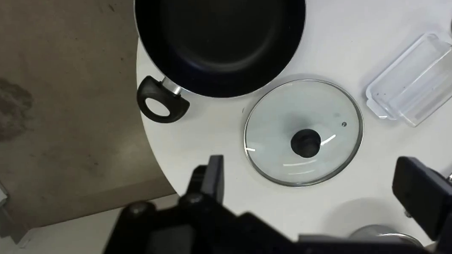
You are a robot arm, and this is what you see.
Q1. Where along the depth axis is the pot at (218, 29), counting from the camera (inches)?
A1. 21.9

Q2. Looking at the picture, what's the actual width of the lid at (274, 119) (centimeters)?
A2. 24.6

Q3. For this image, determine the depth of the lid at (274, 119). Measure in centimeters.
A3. 63.1

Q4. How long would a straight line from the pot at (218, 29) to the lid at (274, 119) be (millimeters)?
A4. 203

